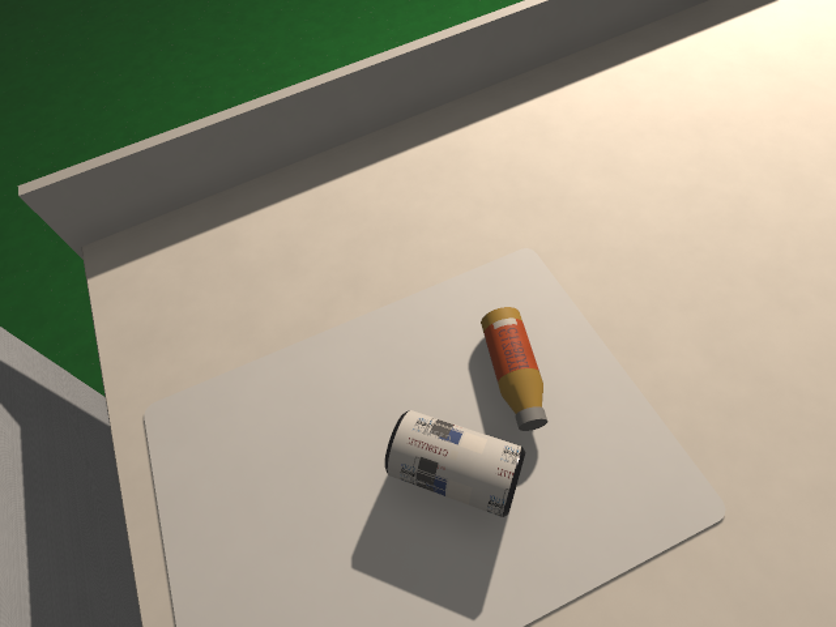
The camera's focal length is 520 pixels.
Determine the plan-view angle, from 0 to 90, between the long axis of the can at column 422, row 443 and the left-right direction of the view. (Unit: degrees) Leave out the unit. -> 21
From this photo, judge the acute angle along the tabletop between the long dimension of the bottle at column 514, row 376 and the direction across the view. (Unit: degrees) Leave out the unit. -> 80
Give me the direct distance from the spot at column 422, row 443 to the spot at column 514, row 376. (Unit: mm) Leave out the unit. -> 120
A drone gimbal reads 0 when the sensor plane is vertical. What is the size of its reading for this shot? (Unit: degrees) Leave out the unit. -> 57
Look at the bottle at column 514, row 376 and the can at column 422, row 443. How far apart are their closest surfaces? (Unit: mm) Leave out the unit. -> 23
